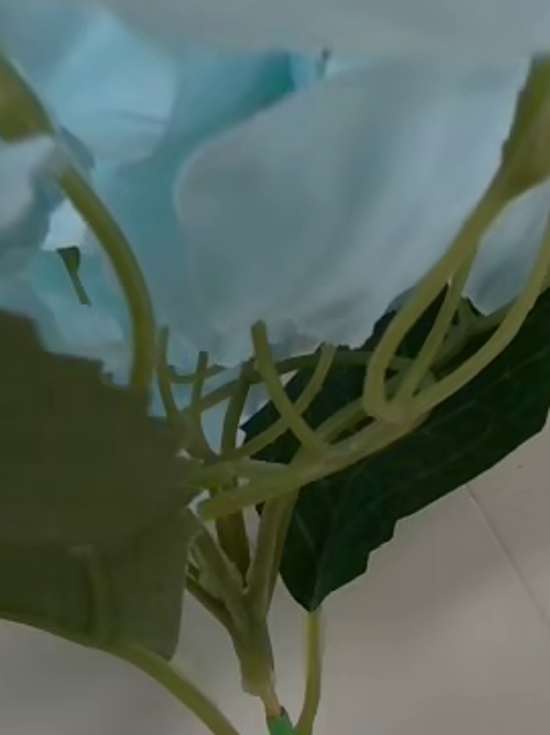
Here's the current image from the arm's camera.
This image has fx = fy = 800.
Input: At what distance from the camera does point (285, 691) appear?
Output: 15.4 cm
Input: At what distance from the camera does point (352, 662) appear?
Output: 15.6 cm
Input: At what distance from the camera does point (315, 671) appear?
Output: 15.5 cm
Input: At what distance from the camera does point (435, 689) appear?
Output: 15.8 cm
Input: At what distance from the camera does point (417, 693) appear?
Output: 15.7 cm
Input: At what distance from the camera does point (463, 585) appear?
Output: 16.2 cm
